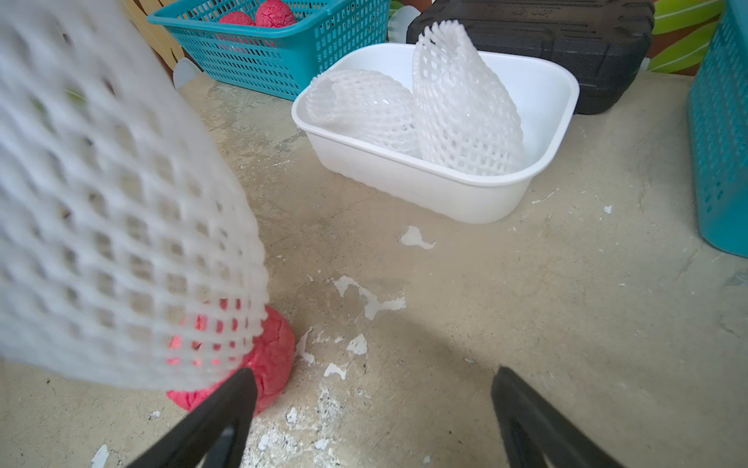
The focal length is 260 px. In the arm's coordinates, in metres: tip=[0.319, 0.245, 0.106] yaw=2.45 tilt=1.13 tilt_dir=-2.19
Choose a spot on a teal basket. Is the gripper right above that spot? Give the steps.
Teal basket: at (271, 61)
Where the gripper would land: (395, 414)
Offset right in the picture ~ -0.138 m
Offset up in the picture ~ 0.356 m
Picture right, in the arm's axes = (cos(yaw), sin(yaw)) = (cos(2.45), sin(2.45)) = (-0.770, 0.638)
Picture up, in the arm's axes = (-sin(yaw), cos(yaw)) = (-0.638, -0.770)
Move = offset right * picture right + offset up * picture up = -0.138 * (-0.770, 0.638) + 0.356 * (-0.638, -0.770) = (-0.121, -0.362) m
New position = tip + move = (0.319, 0.245) + (-0.121, -0.362) = (0.198, -0.117) m
Distance to move = sqrt((-0.121)**2 + (-0.362)**2) = 0.382 m
Lined up (within 0.02 m)? 0.382 >= 0.02, so no
